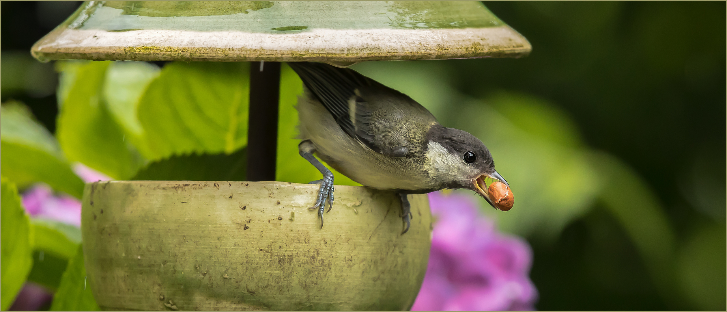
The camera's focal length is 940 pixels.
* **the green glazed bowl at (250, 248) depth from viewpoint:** 11.6 in
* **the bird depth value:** 12.5 in
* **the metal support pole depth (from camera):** 13.7 in
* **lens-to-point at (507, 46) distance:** 11.7 in
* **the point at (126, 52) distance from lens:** 10.7 in
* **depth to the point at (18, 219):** 14.0 in
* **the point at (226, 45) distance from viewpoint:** 10.7 in
